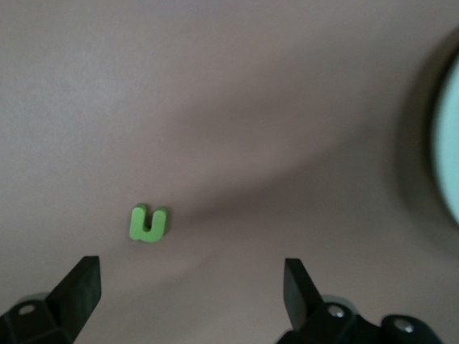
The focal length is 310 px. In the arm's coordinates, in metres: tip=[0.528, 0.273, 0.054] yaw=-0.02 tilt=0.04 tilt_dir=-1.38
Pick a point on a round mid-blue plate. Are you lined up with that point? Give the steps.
Round mid-blue plate: pixel (452, 113)
Spot straight below the gripper: (198, 222)
Gap right in the image: about 0.169 m
Gap up in the image: about 0.075 m
Image right, in the arm's axes = (cos(yaw), sin(yaw)) = (cos(-0.02), sin(-0.02)) = (1.000, -0.020)
Image up, in the arm's axes = (-sin(yaw), cos(yaw)) = (0.020, 1.000)
Move = gap right * image right + gap up * image up = 0.169 * (1.000, -0.020) + 0.075 * (0.020, 1.000) = (0.171, 0.072) m
Goal = tip + move = (0.528, 0.273) + (0.171, 0.072) = (0.699, 0.345) m
Distance to move = sqrt(0.171^2 + 0.072^2) = 0.186 m
Lined up (within 0.02 m)? 0.186 >= 0.02, so no
